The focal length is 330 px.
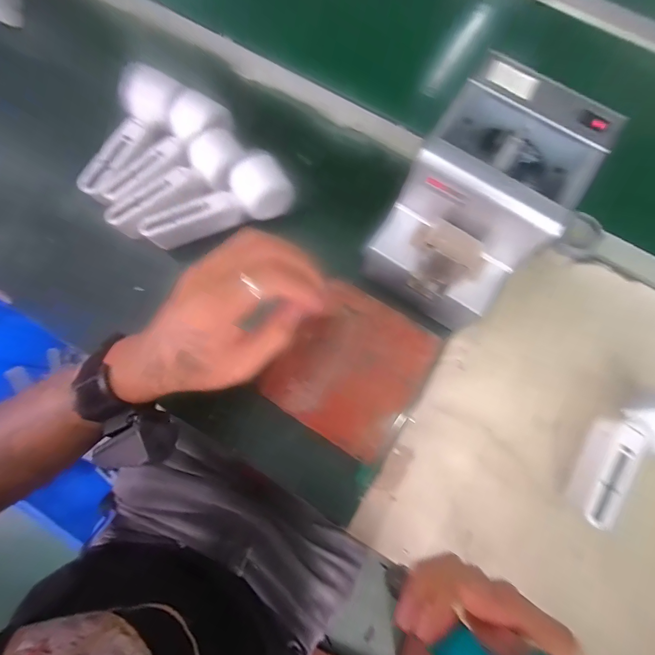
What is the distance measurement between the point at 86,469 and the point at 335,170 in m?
0.81

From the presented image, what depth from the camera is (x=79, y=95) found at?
0.75 metres

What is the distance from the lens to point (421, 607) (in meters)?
0.18

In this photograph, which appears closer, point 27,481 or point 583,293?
point 27,481

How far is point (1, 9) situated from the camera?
0.44 m

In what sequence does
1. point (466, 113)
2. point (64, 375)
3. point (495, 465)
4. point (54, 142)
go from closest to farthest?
point (64, 375) < point (466, 113) < point (495, 465) < point (54, 142)

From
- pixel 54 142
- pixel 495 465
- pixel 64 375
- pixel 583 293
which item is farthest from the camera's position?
pixel 54 142

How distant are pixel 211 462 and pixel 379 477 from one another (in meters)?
0.26

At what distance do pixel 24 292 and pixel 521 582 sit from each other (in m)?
0.60

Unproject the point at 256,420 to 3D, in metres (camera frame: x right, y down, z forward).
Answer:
(-0.080, 0.103, 0.369)

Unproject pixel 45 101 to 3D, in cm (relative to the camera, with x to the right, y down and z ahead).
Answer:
(-60.2, -48.2, 70.5)

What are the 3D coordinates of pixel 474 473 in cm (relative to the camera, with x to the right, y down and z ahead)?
(15.2, 15.1, 34.2)

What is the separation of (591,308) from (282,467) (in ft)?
1.31

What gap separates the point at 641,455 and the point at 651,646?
0.19 meters

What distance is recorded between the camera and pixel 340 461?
0.39 meters

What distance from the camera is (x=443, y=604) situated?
177 millimetres

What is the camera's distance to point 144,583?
36.4 cm

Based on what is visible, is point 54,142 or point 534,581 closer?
point 534,581

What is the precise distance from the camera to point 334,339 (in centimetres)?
33.5

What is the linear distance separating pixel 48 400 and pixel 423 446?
0.34 m

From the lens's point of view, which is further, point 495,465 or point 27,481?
point 495,465

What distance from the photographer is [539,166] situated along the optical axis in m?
0.29

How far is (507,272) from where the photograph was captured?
29.9 centimetres
